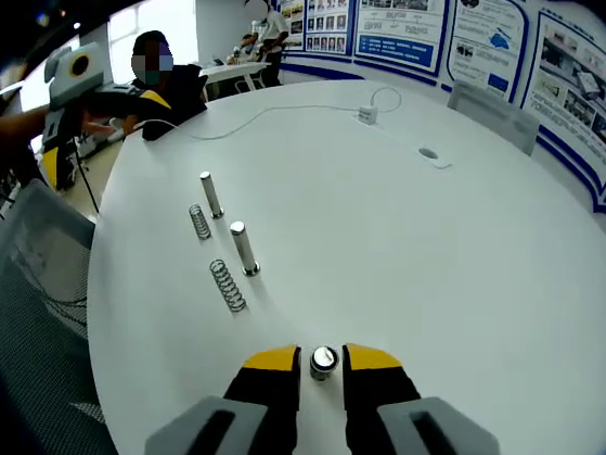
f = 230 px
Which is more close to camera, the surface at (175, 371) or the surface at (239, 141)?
The surface at (175, 371)

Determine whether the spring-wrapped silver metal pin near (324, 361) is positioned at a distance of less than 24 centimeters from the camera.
Yes

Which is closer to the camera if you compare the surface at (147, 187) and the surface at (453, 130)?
The surface at (147, 187)

